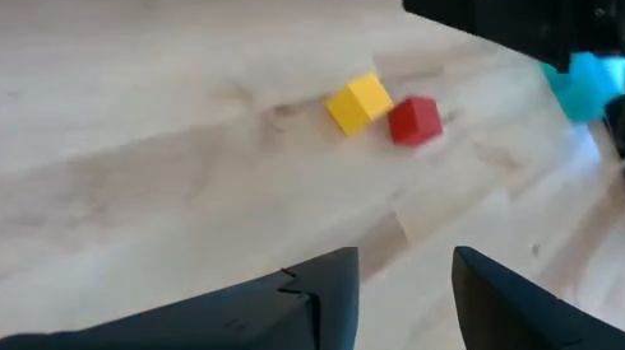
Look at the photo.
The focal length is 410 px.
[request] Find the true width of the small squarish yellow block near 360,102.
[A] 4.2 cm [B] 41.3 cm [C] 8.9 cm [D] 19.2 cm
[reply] A
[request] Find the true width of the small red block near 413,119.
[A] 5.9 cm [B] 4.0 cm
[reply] B
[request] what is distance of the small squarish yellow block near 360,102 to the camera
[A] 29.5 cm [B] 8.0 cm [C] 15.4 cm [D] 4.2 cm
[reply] A
